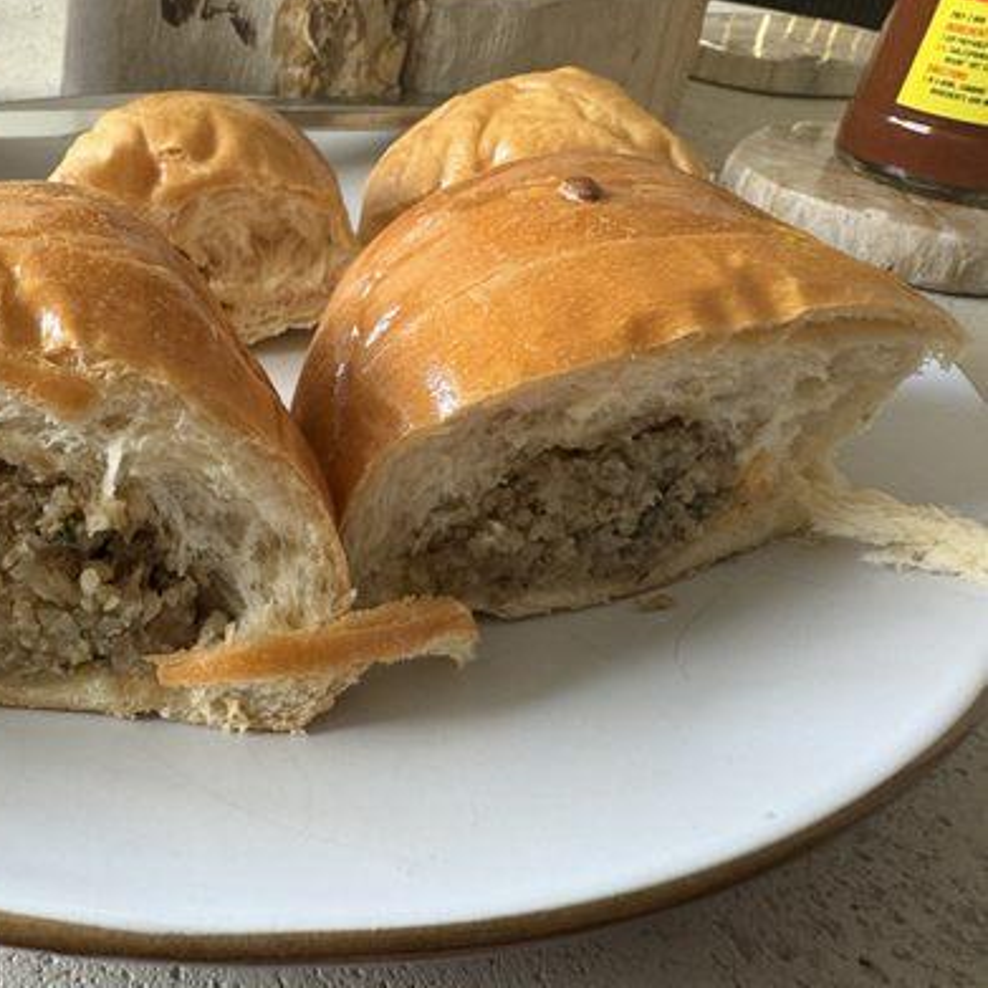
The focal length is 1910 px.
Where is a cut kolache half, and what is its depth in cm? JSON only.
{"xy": [602, 387], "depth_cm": 25.4}
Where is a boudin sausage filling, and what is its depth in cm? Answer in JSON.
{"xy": [24, 572], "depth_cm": 24.0}
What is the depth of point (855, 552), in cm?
26.7
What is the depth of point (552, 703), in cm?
24.2
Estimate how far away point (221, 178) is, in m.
0.332
